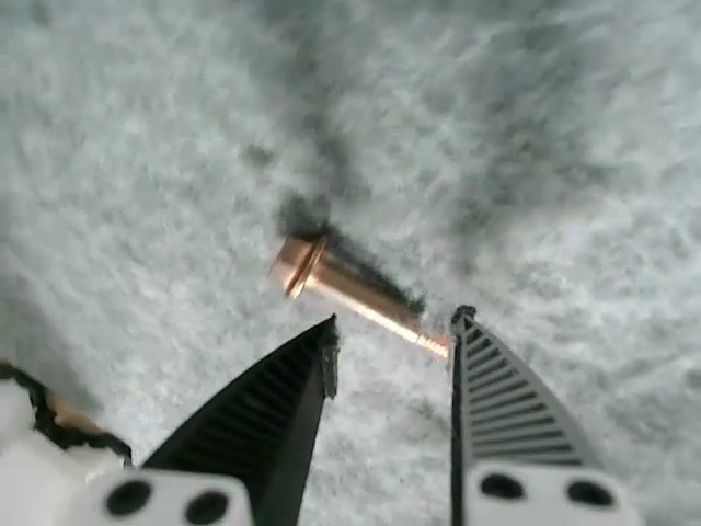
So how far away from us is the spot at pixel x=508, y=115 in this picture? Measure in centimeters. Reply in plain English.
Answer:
Measured from the camera, the spot at pixel x=508, y=115 is 10.6 centimeters away.
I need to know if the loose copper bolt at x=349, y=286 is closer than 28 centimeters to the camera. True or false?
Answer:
True
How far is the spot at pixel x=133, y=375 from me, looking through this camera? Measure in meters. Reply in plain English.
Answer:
From the viewpoint of this photo, the spot at pixel x=133, y=375 is 0.207 meters away.
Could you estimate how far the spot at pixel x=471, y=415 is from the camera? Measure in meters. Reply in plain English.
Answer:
The distance from the camera to the spot at pixel x=471, y=415 is 0.091 meters.
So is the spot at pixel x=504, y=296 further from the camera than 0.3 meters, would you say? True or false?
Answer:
False
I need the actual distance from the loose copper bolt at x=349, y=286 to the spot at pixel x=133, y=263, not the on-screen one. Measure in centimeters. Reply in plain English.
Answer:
In the real scene, the loose copper bolt at x=349, y=286 and the spot at pixel x=133, y=263 are separated by 7.8 centimeters, point to point.
